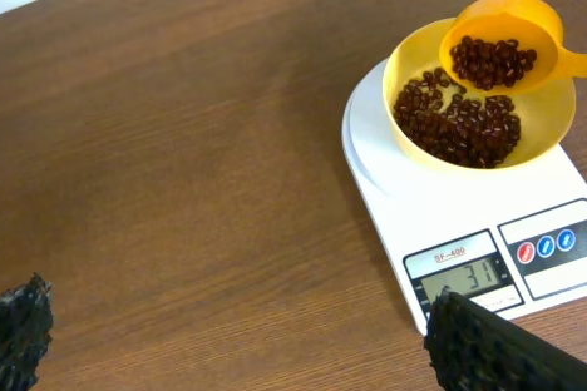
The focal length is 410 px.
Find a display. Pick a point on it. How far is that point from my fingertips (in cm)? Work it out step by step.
Where the fingertips would meet: at (242, 310), depth: about 9.5 cm
Display: at (473, 277), depth: about 29.2 cm
Ahead = object depth - fingertip depth = 29.2 - 9.5 = 19.7 cm
Right of the fingertips: about 16.5 cm
Down from the fingertips: about 4.7 cm
Straight-line distance = sqrt(ahead^2 + right^2 + down^2) = sqrt(19.7^2 + 16.5^2 + 4.7^2) = 26.1 cm
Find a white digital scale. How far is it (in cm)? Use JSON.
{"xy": [506, 238], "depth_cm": 29.5}
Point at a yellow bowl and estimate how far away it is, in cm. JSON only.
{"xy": [544, 107], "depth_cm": 28.1}
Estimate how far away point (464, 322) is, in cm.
8.5
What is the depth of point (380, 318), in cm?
30.9
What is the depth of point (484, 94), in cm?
30.3
